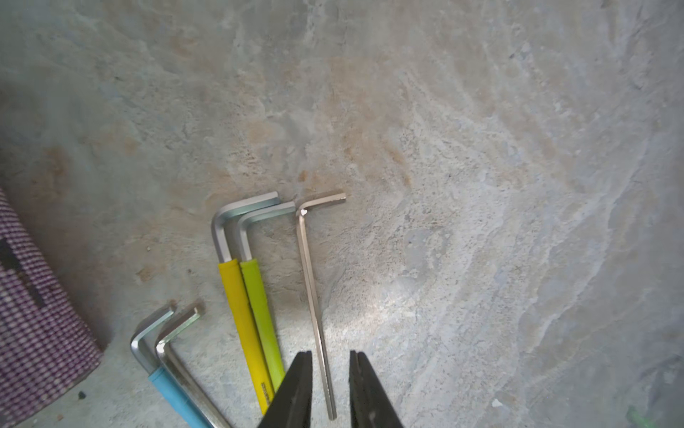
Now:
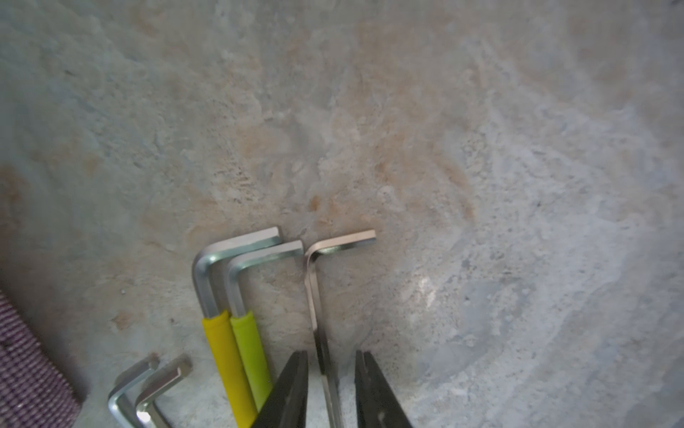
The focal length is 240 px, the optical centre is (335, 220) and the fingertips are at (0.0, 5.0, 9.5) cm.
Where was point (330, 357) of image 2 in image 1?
[316, 293]
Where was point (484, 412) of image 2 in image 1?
[427, 328]
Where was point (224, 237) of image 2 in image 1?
[236, 200]
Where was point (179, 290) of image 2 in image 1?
[196, 245]
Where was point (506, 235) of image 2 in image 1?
[431, 196]
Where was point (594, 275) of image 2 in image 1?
[487, 223]
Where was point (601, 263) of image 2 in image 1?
[491, 214]
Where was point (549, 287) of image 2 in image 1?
[461, 232]
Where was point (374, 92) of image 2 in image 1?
[342, 101]
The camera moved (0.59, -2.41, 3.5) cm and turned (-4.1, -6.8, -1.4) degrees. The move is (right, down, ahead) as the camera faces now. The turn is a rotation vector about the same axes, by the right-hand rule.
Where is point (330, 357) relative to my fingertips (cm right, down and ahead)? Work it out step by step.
Match in image 1: (316, 293)
Lens distortion: small
Corrected for the turn = (316, 293) rotated by (4.1, 6.8, 1.4) degrees = (343, 274)
Parallax in y = 274 - 357 = -83 px
Pixels from centre = 274 - 220 = 54 px
Depth = (focal length * move down - pixels from centre * move ahead) / parallax = (240 * (-2.41) - 54 * 3.5) / (-83) = (-578.4 - 189) / (-83) = -767.4 / (-83) = 9.2 cm
Right of the camera: about -0.2 cm
Down from the camera: about 4.9 cm
Offset = (right, down, depth) - fingertips = (-0.2, 4.9, 9.2) - (0.0, 5.0, 9.5) = (-0.2, -0.1, -0.3) cm
Would closing now pinch that exact spot? yes
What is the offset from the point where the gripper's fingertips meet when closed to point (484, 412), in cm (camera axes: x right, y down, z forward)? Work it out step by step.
Match in image 1: (427, 328)
Lens distortion: small
Corrected for the turn = (427, 328) rotated by (4.1, 6.8, 1.4) degrees = (455, 316)
Parallax in y = 316 - 412 = -96 px
Pixels from centre = 316 - 220 = 96 px
Depth = (focal length * move down - pixels from centre * move ahead) / parallax = (240 * (-2.41) - 96 * 3.5) / (-96) = (-578.4 - 336) / (-96) = -914.4 / (-96) = 9.5 cm
Right of the camera: about 6.0 cm
Down from the camera: about 7.2 cm
Offset = (right, down, depth) - fingertips = (6.0, 7.2, 9.5) - (0.0, 5.0, 9.5) = (6.0, 2.2, 0.0) cm
Would closing now pinch that exact spot? no
